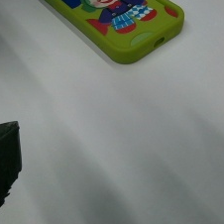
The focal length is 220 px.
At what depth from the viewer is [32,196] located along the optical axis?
127 mm

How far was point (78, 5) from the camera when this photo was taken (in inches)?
7.83

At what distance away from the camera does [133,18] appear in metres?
0.18

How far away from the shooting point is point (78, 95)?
0.16m

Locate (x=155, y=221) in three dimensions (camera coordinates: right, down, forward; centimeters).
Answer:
(2.4, 5.9, 11.7)

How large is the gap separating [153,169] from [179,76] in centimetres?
7.5

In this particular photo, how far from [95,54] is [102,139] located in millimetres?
77

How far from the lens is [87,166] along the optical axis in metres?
0.13

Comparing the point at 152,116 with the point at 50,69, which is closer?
the point at 152,116

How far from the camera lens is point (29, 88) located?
0.550 ft

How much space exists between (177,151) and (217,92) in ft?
0.18

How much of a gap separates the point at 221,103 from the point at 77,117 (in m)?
0.10

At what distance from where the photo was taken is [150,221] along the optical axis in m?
0.12

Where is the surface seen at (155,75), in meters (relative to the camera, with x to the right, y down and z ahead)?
(0.034, -0.028, 0.166)

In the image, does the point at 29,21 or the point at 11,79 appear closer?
the point at 11,79

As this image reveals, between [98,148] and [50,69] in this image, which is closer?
[98,148]

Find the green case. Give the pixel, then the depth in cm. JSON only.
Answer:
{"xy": [117, 23], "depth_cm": 18.2}

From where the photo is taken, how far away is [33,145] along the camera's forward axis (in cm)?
14.3
